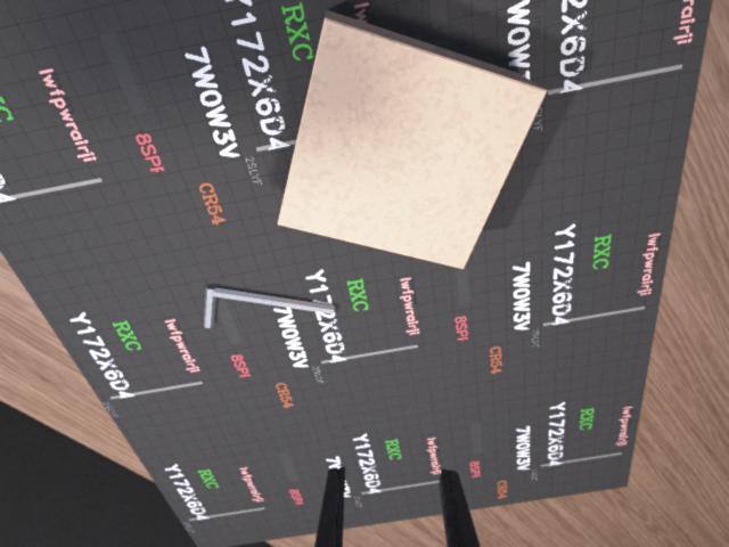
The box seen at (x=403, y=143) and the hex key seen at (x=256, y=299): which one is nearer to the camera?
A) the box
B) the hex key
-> A
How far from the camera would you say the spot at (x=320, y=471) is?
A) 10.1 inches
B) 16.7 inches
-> B
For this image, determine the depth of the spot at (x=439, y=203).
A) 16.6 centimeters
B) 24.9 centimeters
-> B
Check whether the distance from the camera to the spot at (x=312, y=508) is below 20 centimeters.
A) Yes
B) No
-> B
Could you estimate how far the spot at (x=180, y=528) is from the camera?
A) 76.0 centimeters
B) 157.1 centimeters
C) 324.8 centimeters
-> A
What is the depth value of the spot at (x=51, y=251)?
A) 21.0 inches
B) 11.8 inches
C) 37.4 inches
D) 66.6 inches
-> B
